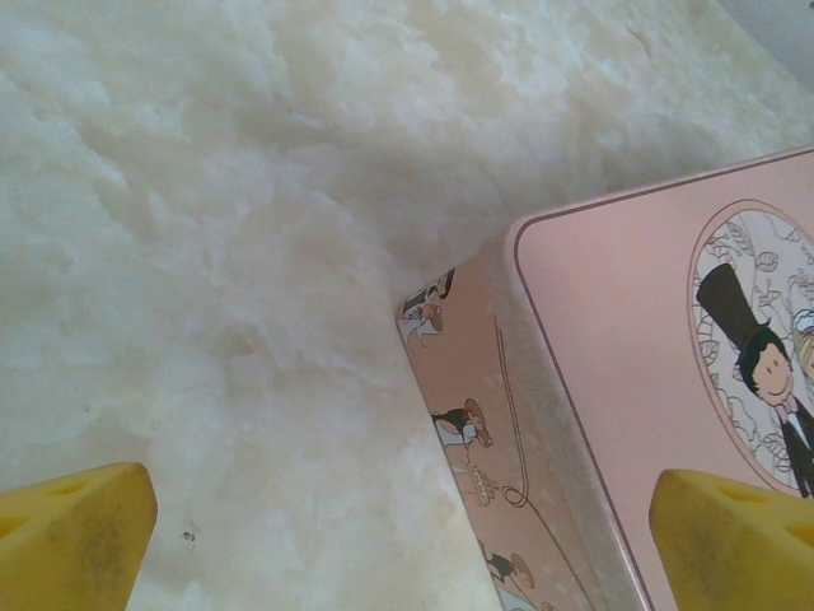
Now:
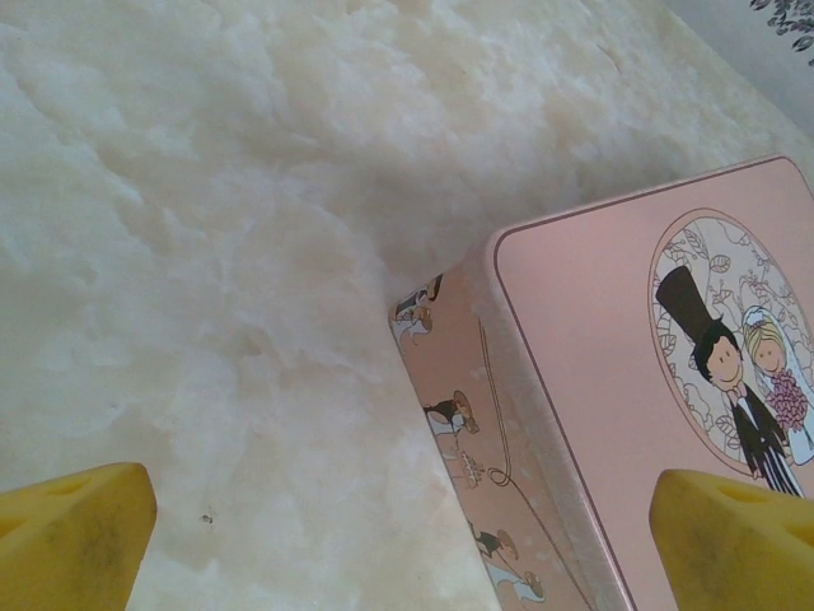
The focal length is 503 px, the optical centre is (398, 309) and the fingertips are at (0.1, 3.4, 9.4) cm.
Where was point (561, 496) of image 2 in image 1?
[587, 524]
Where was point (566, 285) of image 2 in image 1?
[595, 283]
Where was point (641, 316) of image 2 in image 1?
[680, 319]
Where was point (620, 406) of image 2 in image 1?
[655, 422]
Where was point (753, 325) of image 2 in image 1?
[804, 331]
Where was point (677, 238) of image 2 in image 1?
[719, 232]
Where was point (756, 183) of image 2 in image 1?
[802, 174]
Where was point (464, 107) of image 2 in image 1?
[482, 90]
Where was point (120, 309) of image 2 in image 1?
[97, 302]
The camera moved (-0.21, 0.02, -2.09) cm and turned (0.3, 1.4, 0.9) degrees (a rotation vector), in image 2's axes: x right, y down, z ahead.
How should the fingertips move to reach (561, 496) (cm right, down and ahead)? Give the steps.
Same point in image 1: (587, 524)
Lens distortion: small
Corrected for the turn = (587, 524) rotated by (-0.3, -1.4, -0.9) degrees = (577, 522)
Disparity in y = 522 - 496 = 26 px
Pixels from centre = 522 - 309 = 213 px
Depth = (focal length * move down - pixels from centre * move ahead) / disparity = (503 * 0.02 - 213 * (-2.09)) / 26 = (10.06 - (-445.17)) / 26 = 455.23 / 26 = 17.5 cm
Right of the camera = (x - centre x) * depth / focal length = (561 - 398) * 17.5 / 503 = 5.7 cm
Down from the camera = (y - centre y) * depth / focal length = (496 - 309) * 17.5 / 503 = 6.5 cm
From the fingertips = (right, down, depth) - fingertips = (5.7, 6.5, 17.5) - (0.1, 3.4, 9.4) = (5.6, 3.1, 8.1) cm
Between the fingers? no
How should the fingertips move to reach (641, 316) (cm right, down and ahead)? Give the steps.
Same point in image 1: (680, 319)
Lens distortion: small
Corrected for the turn = (680, 319) rotated by (-0.3, -1.4, -0.9) degrees = (664, 317)
Disparity in x = 664 - 641 = 23 px
Pixels from centre = 664 - 398 = 266 px
Depth = (focal length * move right - pixels from centre * move ahead) / disparity = (503 * (-0.21) - 266 * (-2.09)) / 23 = (-105.63 - (-555.94)) / 23 = 450.31 / 23 = 19.6 cm
Right of the camera = (x - centre x) * depth / focal length = (641 - 398) * 19.6 / 503 = 9.5 cm
Down from the camera = (y - centre y) * depth / focal length = (316 - 309) * 19.6 / 503 = 0.3 cm
From the fingertips = (right, down, depth) - fingertips = (9.5, 0.3, 19.6) - (0.1, 3.4, 9.4) = (9.4, -3.1, 10.2) cm
Between the fingers? no
